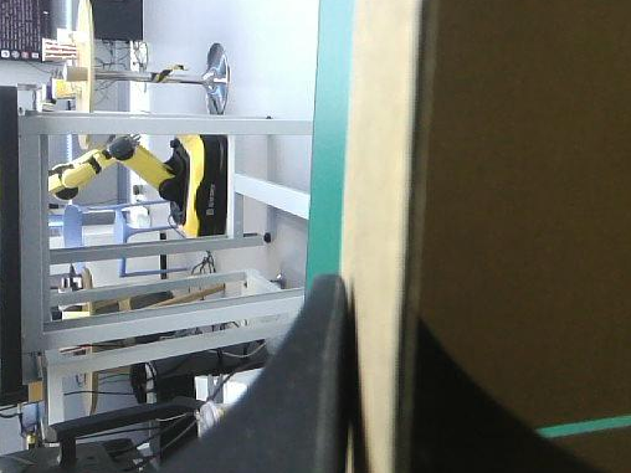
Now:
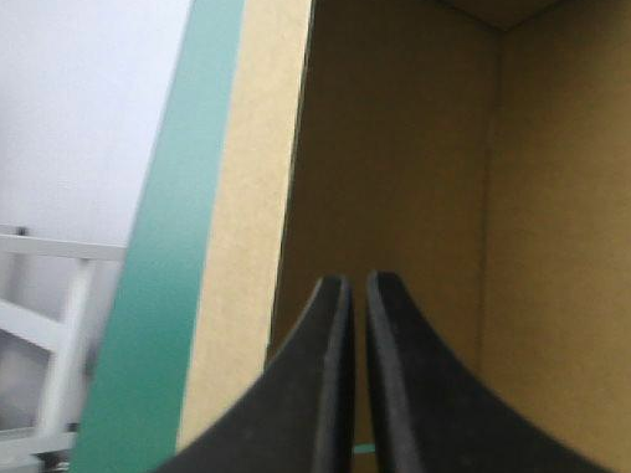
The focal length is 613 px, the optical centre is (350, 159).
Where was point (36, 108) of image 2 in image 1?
[256, 5]
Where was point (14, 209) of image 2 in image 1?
[258, 101]
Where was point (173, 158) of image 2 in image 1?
out of view
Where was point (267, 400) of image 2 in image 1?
on the gripper
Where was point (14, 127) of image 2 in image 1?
[242, 27]
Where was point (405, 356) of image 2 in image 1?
on the gripper
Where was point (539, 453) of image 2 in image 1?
on the gripper
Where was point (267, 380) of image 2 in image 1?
on the gripper
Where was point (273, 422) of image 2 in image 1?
on the gripper
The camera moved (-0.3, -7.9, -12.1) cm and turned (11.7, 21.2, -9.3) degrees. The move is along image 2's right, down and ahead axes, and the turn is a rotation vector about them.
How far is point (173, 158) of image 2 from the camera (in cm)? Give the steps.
In image 1: out of view, so can't triangulate
Estimated depth ≈ 64.4 cm
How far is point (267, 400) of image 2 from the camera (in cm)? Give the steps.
In image 1: it moves with the camera, so can't triangulate
Estimated depth ≈ 7.6 cm
